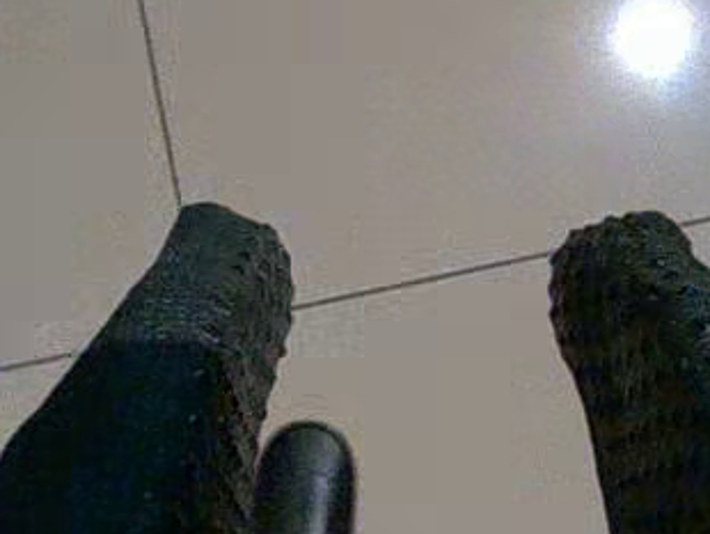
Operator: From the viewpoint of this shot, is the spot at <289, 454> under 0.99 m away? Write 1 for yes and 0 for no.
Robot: 1
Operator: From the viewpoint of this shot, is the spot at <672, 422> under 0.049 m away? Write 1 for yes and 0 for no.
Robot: 0
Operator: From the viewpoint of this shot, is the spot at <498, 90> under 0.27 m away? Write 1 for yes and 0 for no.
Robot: 0
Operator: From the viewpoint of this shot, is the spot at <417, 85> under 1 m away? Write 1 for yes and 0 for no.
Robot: 1
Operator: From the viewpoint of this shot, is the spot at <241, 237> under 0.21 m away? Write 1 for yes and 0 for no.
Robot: 1
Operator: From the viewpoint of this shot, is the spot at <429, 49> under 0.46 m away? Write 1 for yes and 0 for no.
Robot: 0
